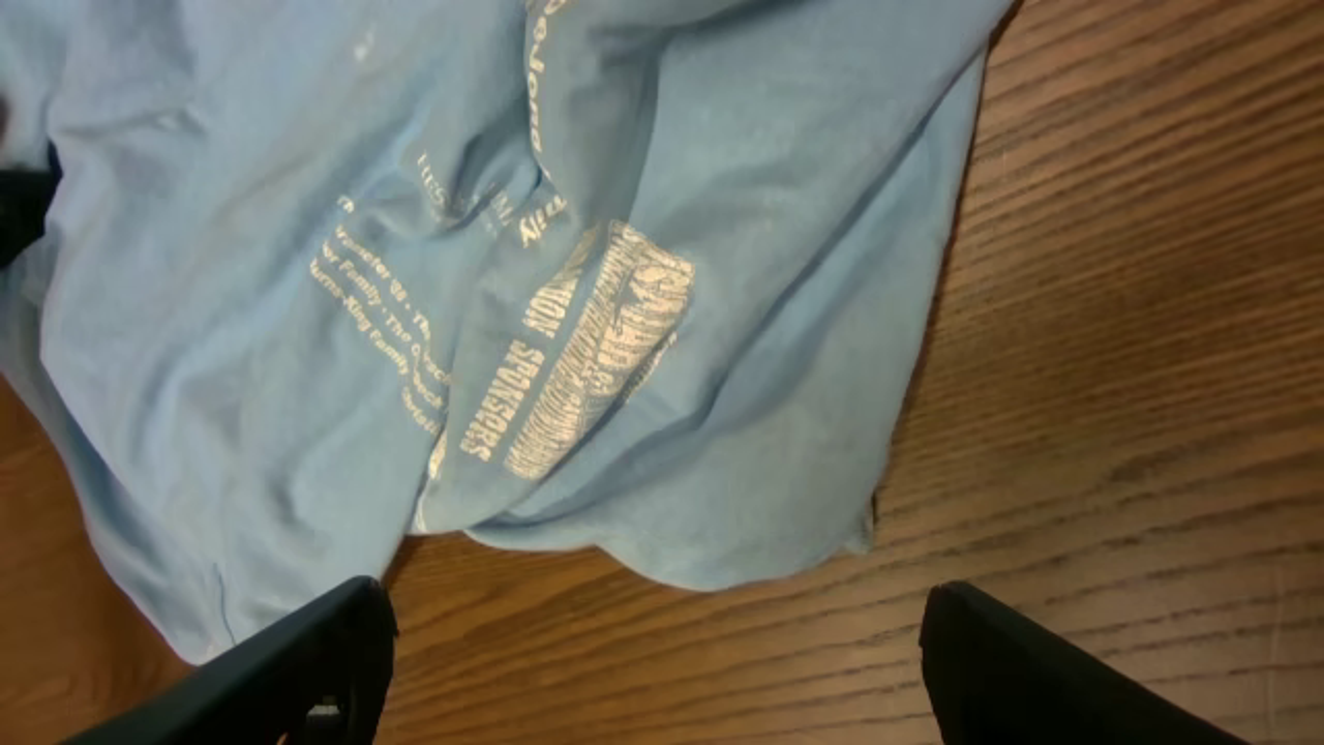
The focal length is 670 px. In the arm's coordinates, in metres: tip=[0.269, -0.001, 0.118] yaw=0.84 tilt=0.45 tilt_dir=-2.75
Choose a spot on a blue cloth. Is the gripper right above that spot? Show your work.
Blue cloth: at (476, 276)
Going straight down, the gripper lands at: (804, 417)
Offset right in the image ≈ -0.116 m
Offset up in the image ≈ 0.033 m
Image right, in the arm's axes = (cos(yaw), sin(yaw)) = (cos(0.84), sin(0.84)) = (0.667, 0.745)
Image up, in the arm's axes = (-sin(yaw), cos(yaw)) = (-0.745, 0.667)
Move = offset right × image right + offset up × image up = -0.116 × (0.667, 0.745) + 0.033 × (-0.745, 0.667) = (-0.102, -0.064) m
New position = tip + move = (0.269, -0.001) + (-0.102, -0.064) = (0.167, -0.065) m
Distance to move = √((-0.102)² + (-0.064)²) = 0.120 m
Lined up (within 0.02 m)? 0.120 ≥ 0.02, so no
